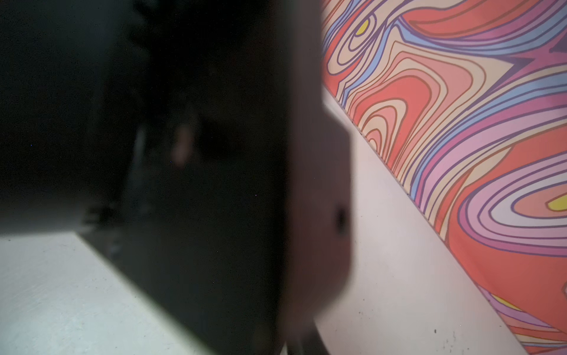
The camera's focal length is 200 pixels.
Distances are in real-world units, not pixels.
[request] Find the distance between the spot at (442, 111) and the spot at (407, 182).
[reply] 17.4 cm
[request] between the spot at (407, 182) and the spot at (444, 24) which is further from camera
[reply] The spot at (407, 182)
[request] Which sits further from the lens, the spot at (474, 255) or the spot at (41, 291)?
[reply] The spot at (474, 255)
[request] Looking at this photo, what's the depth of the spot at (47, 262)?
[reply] 21.5 cm
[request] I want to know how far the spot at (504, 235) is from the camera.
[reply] 42.3 cm
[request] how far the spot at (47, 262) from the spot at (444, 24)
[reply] 67.6 cm
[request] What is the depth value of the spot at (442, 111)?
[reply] 41.4 cm
